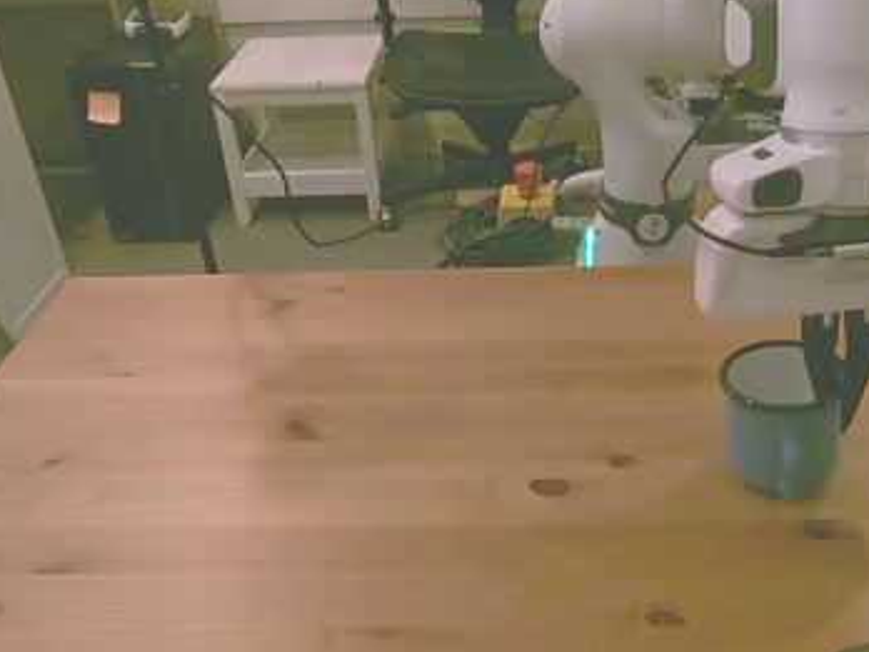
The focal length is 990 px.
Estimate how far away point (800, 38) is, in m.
0.59
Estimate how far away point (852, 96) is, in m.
0.59
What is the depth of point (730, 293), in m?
0.65
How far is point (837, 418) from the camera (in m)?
0.70
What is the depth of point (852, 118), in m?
0.59
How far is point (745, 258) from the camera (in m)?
0.64
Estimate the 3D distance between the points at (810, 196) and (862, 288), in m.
0.09
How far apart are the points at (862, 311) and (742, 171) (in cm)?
13.4
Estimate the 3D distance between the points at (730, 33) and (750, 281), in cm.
17.8
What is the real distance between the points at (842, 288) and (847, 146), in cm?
10.3
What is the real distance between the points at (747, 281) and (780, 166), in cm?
7.9
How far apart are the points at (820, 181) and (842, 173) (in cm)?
1.4
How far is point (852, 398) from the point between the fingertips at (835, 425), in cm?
2.9
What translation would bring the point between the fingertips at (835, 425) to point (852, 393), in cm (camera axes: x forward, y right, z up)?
-2.1, 0.5, 2.5
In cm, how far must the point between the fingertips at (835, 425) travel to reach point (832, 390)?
3.6
